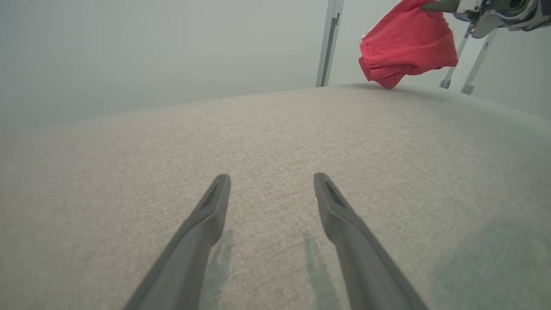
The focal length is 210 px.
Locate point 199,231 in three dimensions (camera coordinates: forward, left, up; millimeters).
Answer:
(70, 25, -23)

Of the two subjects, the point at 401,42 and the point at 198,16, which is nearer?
the point at 401,42

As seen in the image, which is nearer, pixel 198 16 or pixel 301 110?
pixel 301 110

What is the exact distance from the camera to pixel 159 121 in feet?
0.806

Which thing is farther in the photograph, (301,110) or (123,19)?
(123,19)

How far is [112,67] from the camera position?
482mm

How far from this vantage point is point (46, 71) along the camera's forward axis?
16.79 inches

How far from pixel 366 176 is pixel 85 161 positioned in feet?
0.756

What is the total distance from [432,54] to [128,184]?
1.524 feet

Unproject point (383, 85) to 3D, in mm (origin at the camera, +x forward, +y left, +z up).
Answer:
(415, -215, 153)

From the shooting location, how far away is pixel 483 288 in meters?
0.107

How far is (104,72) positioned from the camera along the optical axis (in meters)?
0.480

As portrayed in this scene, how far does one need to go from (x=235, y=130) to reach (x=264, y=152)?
0.053 metres

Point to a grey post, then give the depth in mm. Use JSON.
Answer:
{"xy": [329, 42], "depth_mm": 735}

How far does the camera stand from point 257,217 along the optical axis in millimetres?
131

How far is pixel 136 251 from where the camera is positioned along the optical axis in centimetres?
10.9

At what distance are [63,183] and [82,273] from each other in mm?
86

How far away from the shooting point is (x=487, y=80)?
109.2 centimetres
